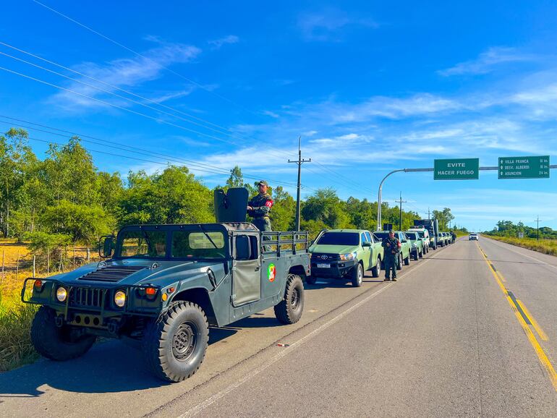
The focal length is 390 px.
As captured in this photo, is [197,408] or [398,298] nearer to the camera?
[197,408]

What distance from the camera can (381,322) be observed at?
24.8 ft

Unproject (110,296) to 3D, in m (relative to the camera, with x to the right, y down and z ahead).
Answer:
(-1.89, 0.99, 4.38)

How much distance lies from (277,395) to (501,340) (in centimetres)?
441

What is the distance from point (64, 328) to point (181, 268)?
66.9 inches

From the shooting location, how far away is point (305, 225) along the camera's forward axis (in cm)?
4147

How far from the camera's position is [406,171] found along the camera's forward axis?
86.5 ft

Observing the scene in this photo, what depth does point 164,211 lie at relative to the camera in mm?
24594

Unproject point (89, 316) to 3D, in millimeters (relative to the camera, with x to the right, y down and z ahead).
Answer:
(-2172, 1233, 4473)

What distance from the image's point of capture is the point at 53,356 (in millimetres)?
4945

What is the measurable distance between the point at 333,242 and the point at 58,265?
16.4m

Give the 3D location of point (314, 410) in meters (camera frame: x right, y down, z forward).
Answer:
(0.35, 1.97, 3.81)

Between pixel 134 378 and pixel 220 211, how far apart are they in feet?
11.3

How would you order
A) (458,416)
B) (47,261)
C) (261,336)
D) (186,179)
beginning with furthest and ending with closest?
(186,179) → (47,261) → (261,336) → (458,416)

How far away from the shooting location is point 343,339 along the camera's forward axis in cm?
635

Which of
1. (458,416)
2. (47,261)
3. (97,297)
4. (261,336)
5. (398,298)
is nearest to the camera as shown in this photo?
(458,416)

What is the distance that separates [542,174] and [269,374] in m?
29.1

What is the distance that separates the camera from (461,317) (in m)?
8.18

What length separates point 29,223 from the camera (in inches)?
1517

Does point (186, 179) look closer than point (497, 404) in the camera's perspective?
No

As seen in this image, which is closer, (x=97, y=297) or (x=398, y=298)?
(x=97, y=297)

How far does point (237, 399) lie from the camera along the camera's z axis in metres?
4.05

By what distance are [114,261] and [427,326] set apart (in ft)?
18.5
